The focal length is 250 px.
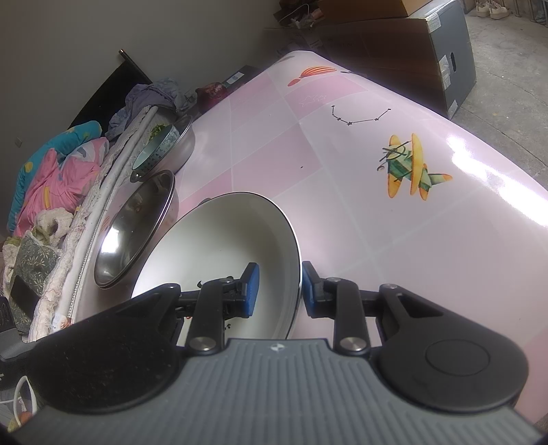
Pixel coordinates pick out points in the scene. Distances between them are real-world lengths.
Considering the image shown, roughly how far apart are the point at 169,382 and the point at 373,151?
210 mm

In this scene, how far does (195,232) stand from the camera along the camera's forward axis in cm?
21.3

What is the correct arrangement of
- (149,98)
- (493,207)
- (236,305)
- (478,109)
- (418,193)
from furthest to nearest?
(149,98)
(478,109)
(418,193)
(493,207)
(236,305)

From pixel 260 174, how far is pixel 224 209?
8.6 centimetres

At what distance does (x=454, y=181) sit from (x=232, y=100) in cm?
47.0

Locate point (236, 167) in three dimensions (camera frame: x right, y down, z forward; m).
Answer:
(-0.051, -0.052, 0.314)

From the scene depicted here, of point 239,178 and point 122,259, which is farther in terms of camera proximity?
point 122,259

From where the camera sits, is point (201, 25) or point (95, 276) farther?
point (201, 25)

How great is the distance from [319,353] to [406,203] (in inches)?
5.37

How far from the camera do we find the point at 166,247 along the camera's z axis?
0.213 meters

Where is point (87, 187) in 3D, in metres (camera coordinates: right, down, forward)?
(-0.763, -0.088, 0.821)

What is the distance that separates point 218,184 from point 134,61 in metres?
1.848

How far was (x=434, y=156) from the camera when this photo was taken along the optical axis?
0.549 ft

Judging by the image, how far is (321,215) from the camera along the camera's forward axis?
0.637ft

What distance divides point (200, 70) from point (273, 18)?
67.0 cm

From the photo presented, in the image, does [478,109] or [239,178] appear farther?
[478,109]

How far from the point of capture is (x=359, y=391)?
0.130 feet

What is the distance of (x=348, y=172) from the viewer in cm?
20.4

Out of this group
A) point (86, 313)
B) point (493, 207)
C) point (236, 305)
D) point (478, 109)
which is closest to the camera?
point (236, 305)

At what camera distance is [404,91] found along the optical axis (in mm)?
825

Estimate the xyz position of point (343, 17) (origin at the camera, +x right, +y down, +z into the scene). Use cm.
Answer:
(24.4, -71.9, 73.8)

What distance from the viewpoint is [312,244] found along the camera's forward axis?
7.24 inches

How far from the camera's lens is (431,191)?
0.153m
